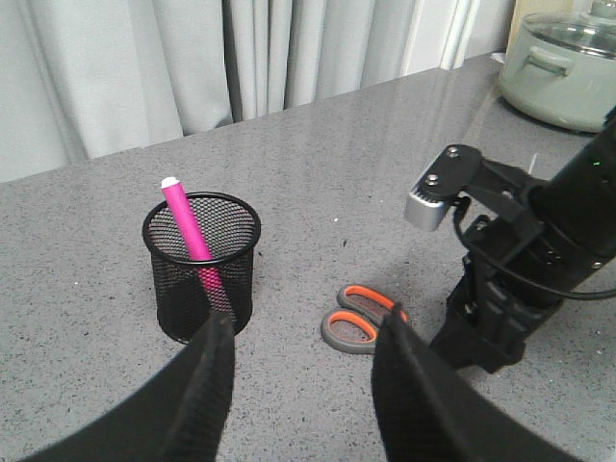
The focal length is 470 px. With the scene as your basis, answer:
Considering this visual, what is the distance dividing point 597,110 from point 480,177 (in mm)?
578

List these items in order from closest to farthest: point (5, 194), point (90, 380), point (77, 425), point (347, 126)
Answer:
point (77, 425)
point (90, 380)
point (5, 194)
point (347, 126)

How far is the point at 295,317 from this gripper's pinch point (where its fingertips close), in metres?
0.316

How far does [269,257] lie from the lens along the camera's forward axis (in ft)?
1.593

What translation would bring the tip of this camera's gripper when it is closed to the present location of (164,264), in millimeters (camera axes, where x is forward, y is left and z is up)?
(224, 103, -4)

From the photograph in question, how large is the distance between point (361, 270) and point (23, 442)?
30.9 cm

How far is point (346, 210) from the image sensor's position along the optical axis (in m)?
0.565

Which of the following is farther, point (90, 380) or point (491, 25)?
point (491, 25)

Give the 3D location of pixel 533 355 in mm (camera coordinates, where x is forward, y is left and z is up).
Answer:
(420, -198, -126)

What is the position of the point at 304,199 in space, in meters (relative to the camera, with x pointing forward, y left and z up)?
(0.574, 0.005, 0.015)

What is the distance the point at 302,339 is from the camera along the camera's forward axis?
16.02 inches

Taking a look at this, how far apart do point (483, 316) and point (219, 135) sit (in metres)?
0.463

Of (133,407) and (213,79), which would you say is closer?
(133,407)

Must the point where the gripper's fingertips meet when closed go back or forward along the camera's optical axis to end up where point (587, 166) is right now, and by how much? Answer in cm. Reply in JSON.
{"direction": "forward", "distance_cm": 14.5}

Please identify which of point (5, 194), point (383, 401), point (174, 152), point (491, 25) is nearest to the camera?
point (383, 401)

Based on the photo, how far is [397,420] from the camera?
0.093 meters

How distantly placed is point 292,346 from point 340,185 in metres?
0.260

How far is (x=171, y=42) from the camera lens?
0.622 metres

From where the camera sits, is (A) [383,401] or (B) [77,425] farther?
(B) [77,425]

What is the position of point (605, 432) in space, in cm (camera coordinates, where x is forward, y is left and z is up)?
(36.8, -22.9, -17.0)

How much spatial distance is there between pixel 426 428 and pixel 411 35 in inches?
36.28

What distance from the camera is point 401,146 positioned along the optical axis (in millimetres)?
708

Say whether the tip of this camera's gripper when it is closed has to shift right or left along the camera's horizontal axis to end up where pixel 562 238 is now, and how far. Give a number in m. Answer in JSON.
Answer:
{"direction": "right", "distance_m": 0.147}

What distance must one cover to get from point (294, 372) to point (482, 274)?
0.166m

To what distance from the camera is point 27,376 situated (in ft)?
1.153

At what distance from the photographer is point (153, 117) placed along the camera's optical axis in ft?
2.008

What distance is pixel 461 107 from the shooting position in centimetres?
85.0
